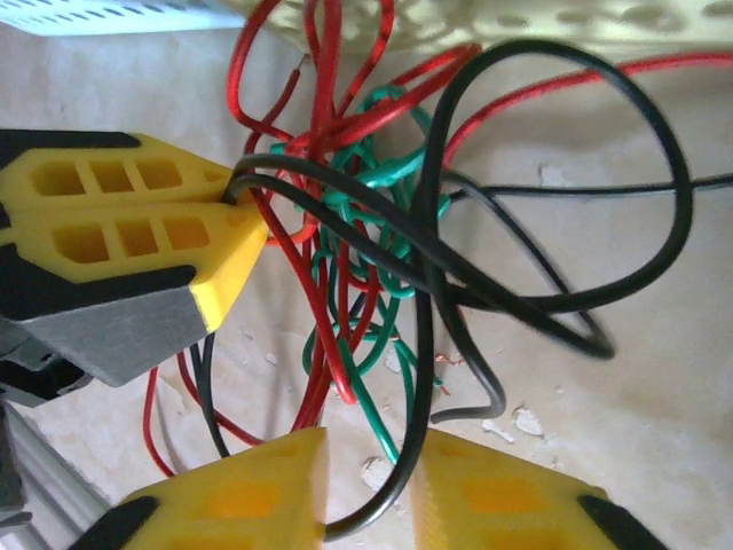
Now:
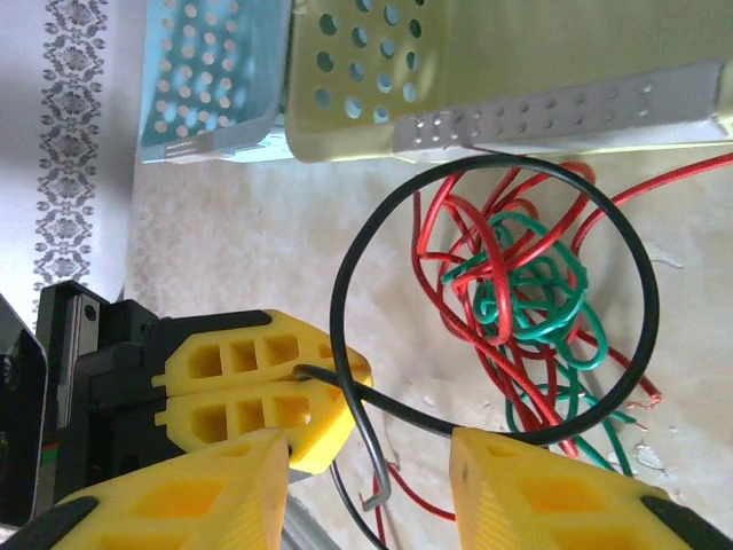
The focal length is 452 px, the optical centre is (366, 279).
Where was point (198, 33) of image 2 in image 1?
out of view
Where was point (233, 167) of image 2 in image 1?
[25, 43]
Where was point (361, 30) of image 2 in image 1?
out of view
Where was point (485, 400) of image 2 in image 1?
hidden
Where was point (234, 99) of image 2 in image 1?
out of view
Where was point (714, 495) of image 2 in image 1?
[592, 462]
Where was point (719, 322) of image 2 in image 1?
[622, 266]
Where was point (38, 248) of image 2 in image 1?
out of view
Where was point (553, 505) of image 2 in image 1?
on the gripper
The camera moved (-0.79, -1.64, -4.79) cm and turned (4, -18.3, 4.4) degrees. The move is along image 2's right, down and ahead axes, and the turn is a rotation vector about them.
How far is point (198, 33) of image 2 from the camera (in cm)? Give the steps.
In image 1: out of view, so can't triangulate
Depth by eye ≈ 34.2 cm
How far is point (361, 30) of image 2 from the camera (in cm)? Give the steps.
In image 1: out of view, so can't triangulate
Depth by eye ≈ 19.3 cm
